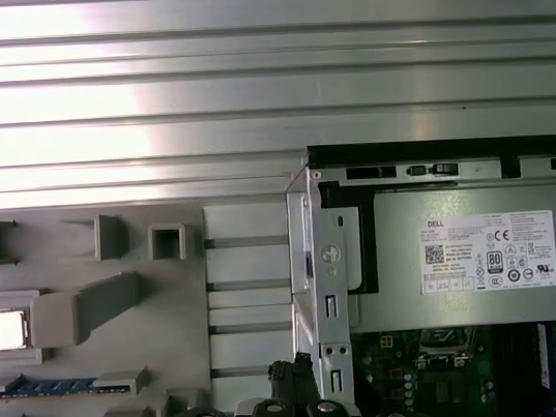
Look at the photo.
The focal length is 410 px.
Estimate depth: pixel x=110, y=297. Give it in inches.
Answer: About 11.9 inches.
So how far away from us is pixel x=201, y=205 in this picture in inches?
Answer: About 15.0 inches.
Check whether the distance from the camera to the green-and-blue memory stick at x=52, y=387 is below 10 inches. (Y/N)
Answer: N.
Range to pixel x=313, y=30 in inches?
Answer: About 15.6 inches.
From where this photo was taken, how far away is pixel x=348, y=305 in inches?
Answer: About 8.8 inches.
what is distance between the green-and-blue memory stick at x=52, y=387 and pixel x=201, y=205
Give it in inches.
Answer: About 8.1 inches.
